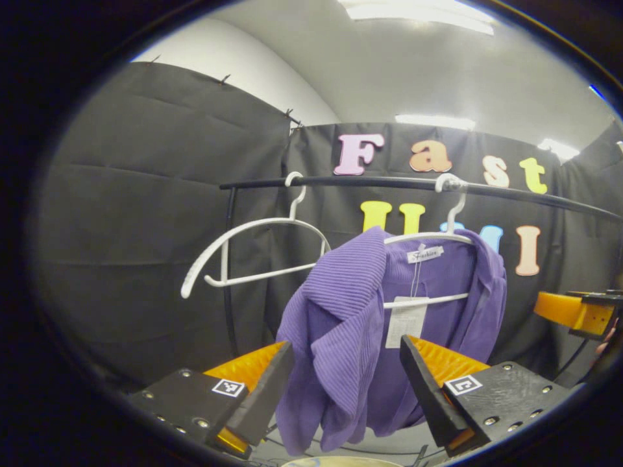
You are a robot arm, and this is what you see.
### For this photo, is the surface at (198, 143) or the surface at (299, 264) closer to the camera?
the surface at (198, 143)

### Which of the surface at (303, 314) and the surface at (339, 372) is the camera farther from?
the surface at (303, 314)

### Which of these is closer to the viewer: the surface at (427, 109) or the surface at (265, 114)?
the surface at (265, 114)

